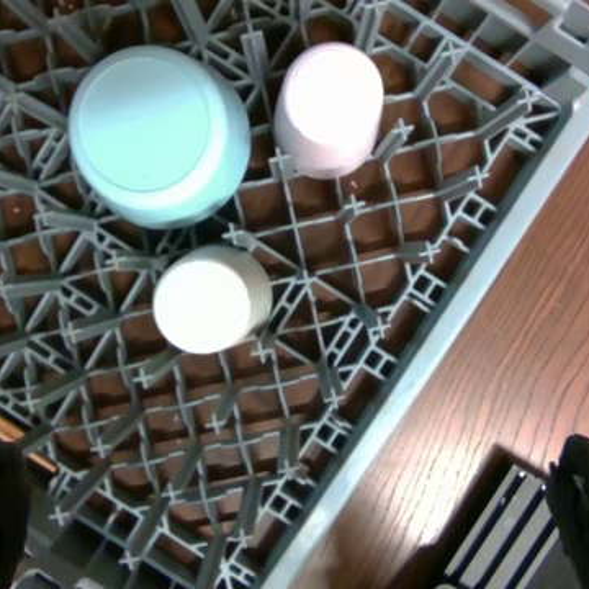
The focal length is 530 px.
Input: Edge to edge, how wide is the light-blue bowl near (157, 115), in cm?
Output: About 11.2 centimeters.
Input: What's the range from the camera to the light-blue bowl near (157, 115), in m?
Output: About 0.318 meters from the camera.
